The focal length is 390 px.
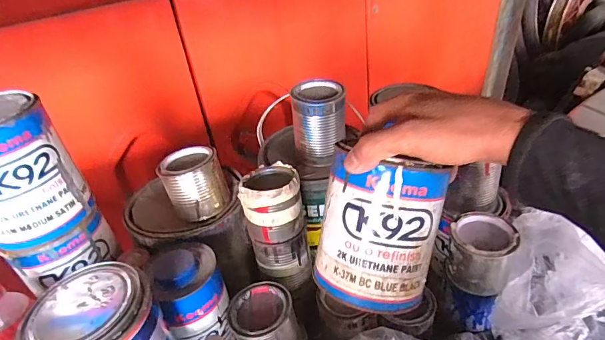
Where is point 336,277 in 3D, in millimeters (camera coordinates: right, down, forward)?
(30, 93, 341)

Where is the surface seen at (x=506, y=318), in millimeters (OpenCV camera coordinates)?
(228, 166, 440)

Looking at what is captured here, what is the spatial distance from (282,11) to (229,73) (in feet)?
0.63

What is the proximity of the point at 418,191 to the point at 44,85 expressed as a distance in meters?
0.76

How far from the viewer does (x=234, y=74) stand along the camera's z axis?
945 mm

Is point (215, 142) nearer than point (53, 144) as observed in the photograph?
No

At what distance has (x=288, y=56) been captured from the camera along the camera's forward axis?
987mm

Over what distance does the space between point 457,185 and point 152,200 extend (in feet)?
1.37

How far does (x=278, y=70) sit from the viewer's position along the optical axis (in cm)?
99.0

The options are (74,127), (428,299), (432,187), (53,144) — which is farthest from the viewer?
(74,127)

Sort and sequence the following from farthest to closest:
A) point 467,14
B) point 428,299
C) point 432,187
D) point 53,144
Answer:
point 467,14
point 428,299
point 53,144
point 432,187

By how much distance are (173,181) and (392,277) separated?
11.47 inches

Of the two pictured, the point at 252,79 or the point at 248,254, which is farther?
the point at 252,79

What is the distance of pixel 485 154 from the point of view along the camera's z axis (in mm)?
271

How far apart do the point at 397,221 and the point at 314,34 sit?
78.0 centimetres

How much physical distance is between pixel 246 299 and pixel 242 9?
0.67 meters

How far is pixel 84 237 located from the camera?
441 millimetres

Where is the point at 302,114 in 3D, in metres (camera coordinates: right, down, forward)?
(0.000, -0.073, 0.517)

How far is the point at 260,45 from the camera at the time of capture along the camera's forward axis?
0.94m

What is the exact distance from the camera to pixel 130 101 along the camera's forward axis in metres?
0.86

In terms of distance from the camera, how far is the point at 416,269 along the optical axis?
33.3cm

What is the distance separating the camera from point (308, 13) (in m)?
0.96

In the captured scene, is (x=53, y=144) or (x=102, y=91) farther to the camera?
(x=102, y=91)
